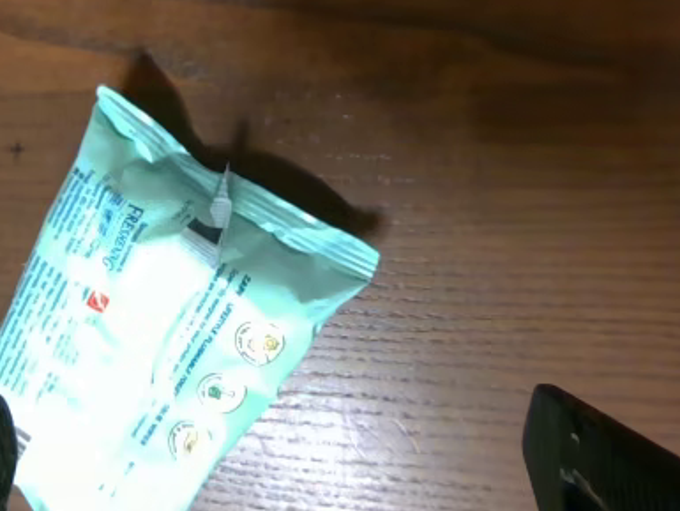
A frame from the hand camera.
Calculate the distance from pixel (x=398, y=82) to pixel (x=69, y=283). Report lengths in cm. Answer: Approximately 10.0 cm
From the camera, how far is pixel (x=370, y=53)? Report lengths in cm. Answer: Approximately 14.8 cm
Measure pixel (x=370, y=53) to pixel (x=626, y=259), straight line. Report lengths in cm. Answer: Approximately 8.5 cm
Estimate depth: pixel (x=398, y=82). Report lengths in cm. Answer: Approximately 15.0 cm
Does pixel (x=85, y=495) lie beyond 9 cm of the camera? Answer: Yes
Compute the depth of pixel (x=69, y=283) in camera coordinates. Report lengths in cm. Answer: Approximately 14.1 cm
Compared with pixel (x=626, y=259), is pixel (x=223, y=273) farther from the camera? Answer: No
